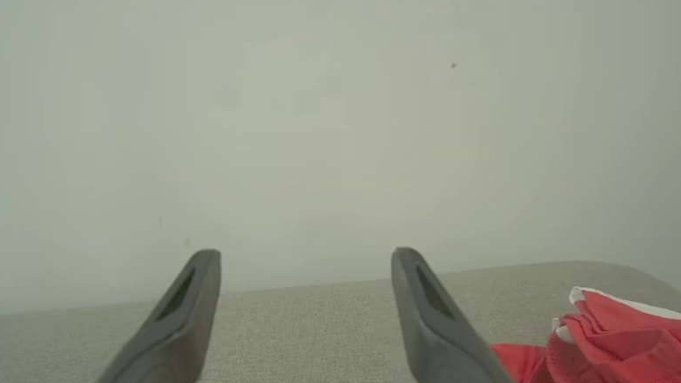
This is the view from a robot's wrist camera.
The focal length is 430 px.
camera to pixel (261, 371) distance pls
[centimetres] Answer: 30.9 centimetres
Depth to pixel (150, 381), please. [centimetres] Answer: 6.9 centimetres
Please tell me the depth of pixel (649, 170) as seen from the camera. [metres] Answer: 0.578 metres
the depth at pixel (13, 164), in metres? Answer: 0.542 metres
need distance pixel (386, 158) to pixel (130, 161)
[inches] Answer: 13.0 inches
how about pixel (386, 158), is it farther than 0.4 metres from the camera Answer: yes
